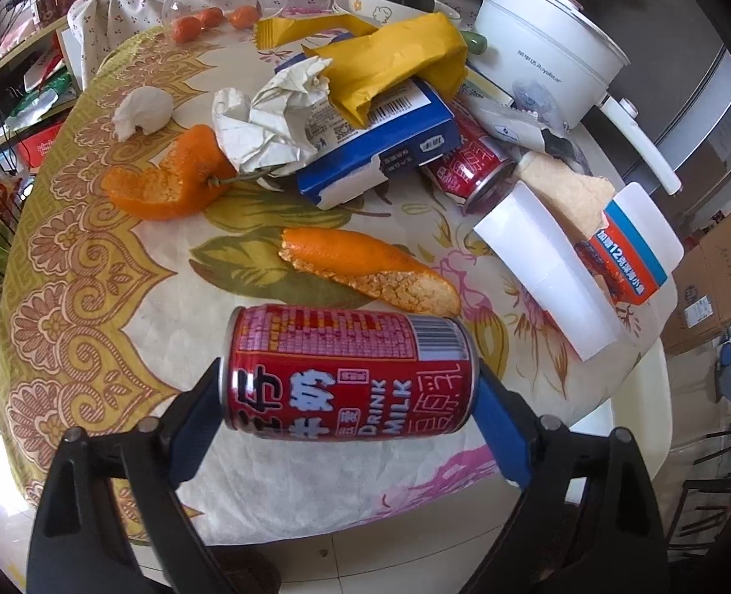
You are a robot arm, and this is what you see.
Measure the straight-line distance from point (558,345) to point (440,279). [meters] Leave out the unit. 0.109
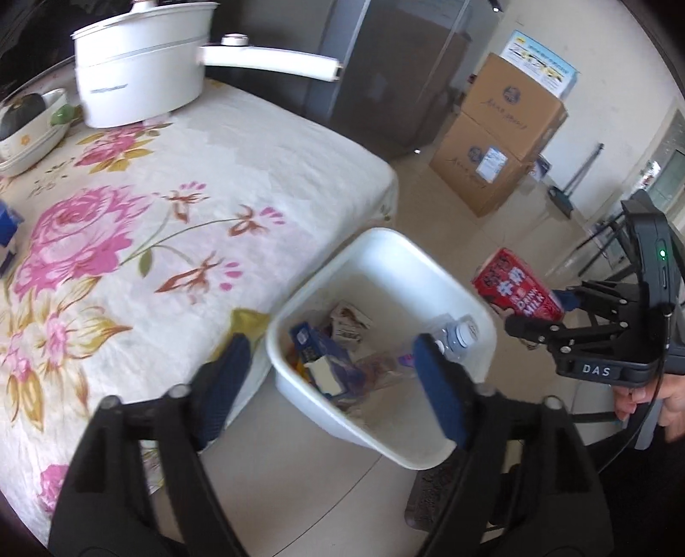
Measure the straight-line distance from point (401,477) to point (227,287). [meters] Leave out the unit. 0.498
